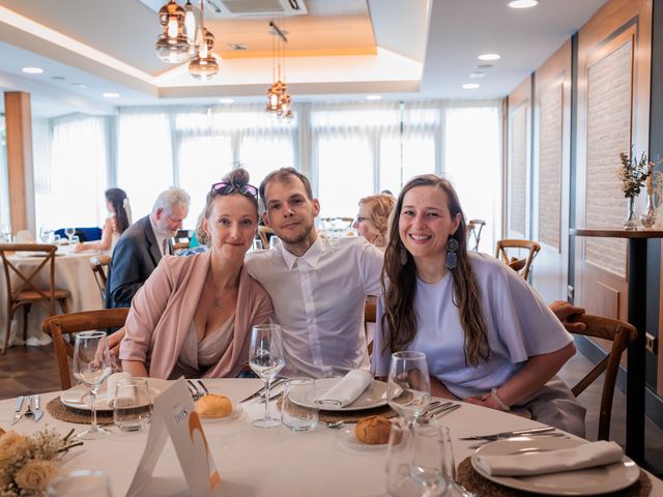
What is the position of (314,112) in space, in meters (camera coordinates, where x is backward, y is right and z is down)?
(-11.53, -0.30, -2.41)

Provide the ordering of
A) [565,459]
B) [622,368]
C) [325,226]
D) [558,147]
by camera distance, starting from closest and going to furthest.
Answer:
[565,459]
[622,368]
[558,147]
[325,226]

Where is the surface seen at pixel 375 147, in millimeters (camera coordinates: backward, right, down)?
(-11492, 776, -1780)

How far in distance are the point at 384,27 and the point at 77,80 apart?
432 cm

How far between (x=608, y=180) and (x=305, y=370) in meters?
3.58

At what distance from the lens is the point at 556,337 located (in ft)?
6.64

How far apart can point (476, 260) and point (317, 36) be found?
26.6 feet

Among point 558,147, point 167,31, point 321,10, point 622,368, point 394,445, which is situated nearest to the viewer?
point 394,445

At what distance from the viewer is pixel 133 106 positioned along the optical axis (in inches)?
463

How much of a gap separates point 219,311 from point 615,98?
12.6ft

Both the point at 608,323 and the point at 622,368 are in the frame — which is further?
the point at 622,368

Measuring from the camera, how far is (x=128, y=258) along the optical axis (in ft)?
12.5

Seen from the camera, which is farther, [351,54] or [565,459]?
[351,54]

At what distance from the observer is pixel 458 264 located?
2.09 meters

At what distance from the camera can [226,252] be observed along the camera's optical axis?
89.5 inches

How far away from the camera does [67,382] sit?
7.44ft

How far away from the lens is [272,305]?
2.42 m

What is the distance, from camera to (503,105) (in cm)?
1102

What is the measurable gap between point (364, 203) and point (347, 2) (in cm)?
434

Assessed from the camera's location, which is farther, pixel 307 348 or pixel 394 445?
pixel 307 348

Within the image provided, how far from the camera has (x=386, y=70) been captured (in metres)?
10.5

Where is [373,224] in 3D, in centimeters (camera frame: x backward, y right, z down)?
(-428, 28, -16)

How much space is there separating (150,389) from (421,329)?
0.88 meters
